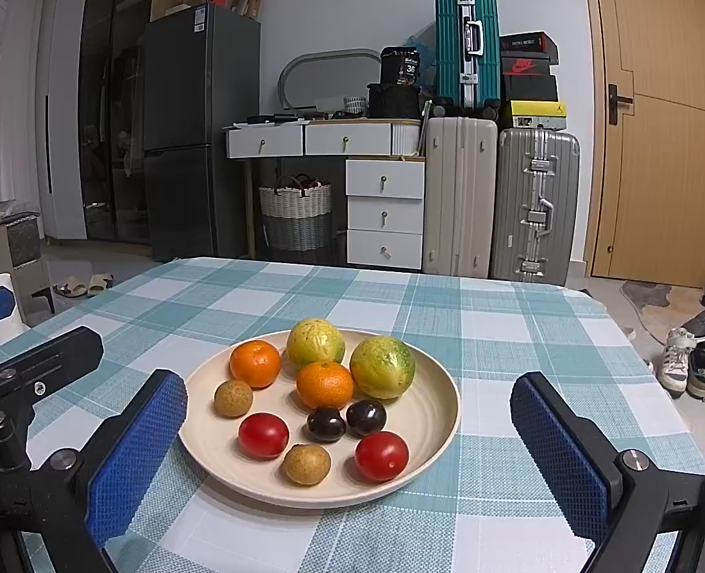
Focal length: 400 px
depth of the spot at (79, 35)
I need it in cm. 207.1
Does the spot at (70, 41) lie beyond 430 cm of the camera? No.
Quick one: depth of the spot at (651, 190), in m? 1.863
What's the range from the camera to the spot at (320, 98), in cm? 211.7
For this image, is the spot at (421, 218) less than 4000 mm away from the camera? Yes.
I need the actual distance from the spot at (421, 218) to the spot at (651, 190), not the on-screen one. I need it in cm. 152.5
